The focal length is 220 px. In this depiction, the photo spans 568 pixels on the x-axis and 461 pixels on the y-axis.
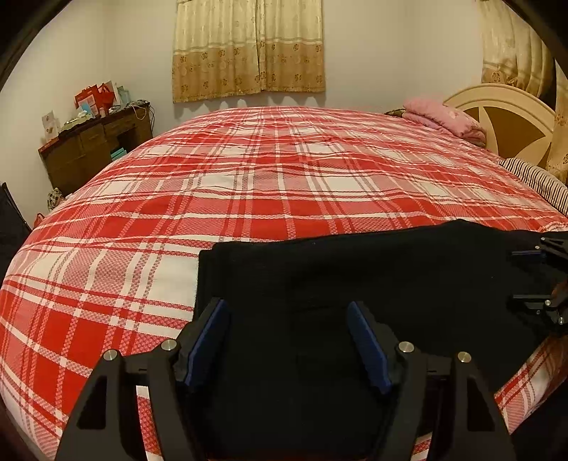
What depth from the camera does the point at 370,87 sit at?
1751 millimetres

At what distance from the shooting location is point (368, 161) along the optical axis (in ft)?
1.132

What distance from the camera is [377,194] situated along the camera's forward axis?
9.92 inches

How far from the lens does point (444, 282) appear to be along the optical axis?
12.9cm

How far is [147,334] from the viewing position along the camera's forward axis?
0.339ft

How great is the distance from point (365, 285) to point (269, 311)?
0.204ft

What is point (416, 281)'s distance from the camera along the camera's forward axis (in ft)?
0.431

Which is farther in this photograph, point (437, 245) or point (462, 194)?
point (462, 194)

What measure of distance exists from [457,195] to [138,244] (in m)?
0.437

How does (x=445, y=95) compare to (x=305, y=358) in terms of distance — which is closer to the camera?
(x=305, y=358)

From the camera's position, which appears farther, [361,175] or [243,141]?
[243,141]

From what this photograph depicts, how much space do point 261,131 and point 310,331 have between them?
1.731 feet

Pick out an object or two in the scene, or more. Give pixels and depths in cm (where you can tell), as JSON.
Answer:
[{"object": "brown dresser", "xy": [92, 149]}, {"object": "pink folded blanket", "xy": [443, 118], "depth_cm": 92.2}]

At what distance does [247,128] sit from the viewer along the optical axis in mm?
539

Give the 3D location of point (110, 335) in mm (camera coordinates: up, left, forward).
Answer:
(-58, 111, 96)

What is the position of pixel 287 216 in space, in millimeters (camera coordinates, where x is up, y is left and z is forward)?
(27, -1, 209)

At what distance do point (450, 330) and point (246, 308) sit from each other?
130 mm

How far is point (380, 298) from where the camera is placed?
124mm
